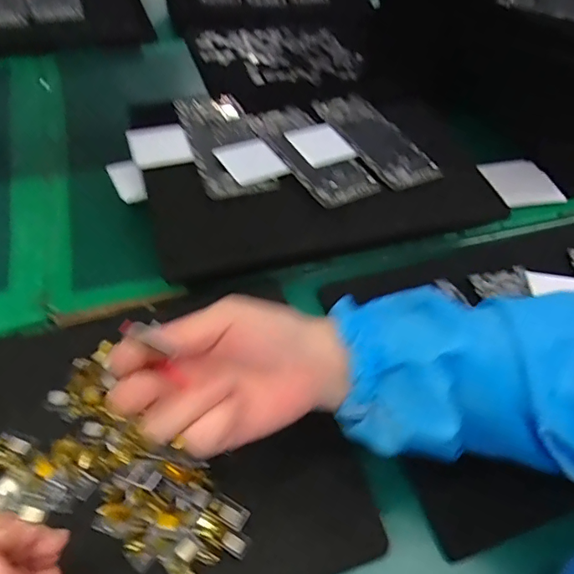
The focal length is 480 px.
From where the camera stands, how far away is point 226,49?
29.31 inches

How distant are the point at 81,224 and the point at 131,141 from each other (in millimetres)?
101

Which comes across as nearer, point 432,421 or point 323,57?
point 432,421

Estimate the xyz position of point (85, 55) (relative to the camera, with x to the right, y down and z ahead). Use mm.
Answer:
(-296, -340, 713)

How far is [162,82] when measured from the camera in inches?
27.37

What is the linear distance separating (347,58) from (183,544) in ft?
2.331

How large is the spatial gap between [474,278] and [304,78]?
0.404 meters

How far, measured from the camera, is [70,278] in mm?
452

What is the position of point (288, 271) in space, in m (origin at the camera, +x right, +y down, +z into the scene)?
(0.001, -0.015, 0.469)

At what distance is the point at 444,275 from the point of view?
0.497 meters

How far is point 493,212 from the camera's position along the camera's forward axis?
51.6 centimetres

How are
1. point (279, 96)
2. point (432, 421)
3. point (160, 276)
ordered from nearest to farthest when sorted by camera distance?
point (432, 421), point (160, 276), point (279, 96)

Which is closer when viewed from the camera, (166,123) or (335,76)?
(166,123)

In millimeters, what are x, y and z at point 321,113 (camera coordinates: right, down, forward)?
(40, -198, 554)

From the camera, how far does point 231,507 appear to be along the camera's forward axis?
0.340 m

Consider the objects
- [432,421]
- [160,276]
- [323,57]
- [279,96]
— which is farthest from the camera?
[323,57]

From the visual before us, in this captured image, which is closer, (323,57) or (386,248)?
(386,248)

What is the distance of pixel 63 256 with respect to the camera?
462mm

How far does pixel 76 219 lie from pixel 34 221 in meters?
0.039

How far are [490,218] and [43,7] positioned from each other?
70.1 centimetres

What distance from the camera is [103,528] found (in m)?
0.326

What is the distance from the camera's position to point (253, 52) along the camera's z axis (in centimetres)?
74.0

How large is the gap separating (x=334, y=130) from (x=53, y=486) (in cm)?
42.7
